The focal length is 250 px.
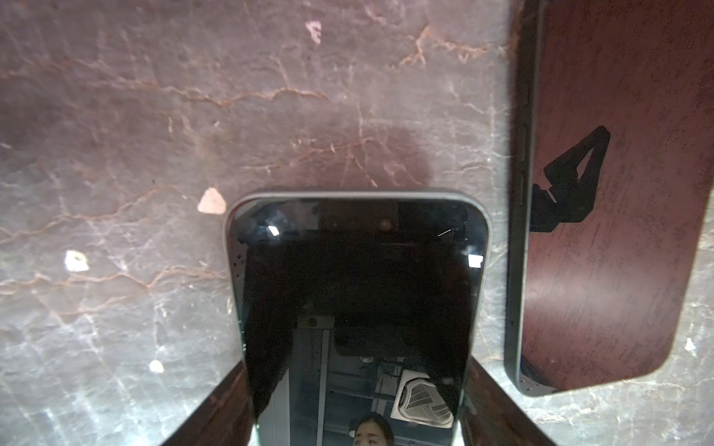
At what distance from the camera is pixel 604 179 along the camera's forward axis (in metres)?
0.090

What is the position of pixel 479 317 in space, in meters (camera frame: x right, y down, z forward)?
(0.052, 0.037, 0.104)

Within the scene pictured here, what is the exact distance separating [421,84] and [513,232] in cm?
6.1

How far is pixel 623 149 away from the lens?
8.8 cm

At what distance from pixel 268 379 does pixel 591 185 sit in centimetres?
13.1

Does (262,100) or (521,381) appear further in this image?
(521,381)

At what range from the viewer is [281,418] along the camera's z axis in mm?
90

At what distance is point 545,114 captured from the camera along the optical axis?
0.083 metres

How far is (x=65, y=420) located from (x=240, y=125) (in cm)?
12.3

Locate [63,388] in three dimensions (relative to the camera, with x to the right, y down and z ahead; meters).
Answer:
(-0.106, 0.057, 0.091)

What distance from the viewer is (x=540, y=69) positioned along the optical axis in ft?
0.262

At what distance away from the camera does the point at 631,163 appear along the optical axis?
9.0 cm

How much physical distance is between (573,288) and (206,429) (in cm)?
13.3

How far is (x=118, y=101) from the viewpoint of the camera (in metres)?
0.074

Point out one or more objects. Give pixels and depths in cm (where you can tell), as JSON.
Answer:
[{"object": "black phone", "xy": [355, 294]}, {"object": "dark phone", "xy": [602, 216], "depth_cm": 9.4}]

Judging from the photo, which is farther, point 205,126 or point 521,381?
point 521,381

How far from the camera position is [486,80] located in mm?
83
